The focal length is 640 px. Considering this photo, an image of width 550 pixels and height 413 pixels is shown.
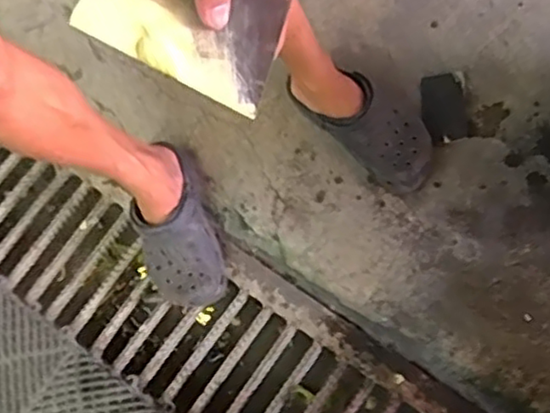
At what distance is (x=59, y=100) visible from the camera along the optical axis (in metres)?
0.83

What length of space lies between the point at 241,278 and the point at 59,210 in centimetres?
34.3

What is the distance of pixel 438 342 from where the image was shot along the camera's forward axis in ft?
3.10

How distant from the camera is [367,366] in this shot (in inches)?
37.90

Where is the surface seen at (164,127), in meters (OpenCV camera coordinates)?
(-0.179, -0.134, 1.180)

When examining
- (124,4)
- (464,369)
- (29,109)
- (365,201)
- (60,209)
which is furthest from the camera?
(60,209)

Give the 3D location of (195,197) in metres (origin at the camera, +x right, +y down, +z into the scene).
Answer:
(-0.118, -0.012, 1.075)

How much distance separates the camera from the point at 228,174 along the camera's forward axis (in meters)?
1.11

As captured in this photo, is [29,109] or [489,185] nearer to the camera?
[29,109]

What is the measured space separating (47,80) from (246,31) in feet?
1.43

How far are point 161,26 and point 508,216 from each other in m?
0.67

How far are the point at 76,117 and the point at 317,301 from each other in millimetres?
425

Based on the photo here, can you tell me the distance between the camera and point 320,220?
103.5cm

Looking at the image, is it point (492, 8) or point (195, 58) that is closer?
point (195, 58)

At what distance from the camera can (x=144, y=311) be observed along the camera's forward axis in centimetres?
118.4

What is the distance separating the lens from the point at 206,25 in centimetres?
45.0

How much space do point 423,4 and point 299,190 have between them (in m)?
0.39

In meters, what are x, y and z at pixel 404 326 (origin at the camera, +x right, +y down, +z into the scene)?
(0.199, 0.185, 0.967)

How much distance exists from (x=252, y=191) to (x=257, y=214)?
0.04m

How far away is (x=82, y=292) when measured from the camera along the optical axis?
124.0 centimetres

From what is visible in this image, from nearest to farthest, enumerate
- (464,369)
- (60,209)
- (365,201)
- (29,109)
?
(29,109) → (464,369) → (365,201) → (60,209)

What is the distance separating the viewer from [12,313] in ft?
3.69

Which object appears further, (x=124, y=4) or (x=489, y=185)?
(x=489, y=185)
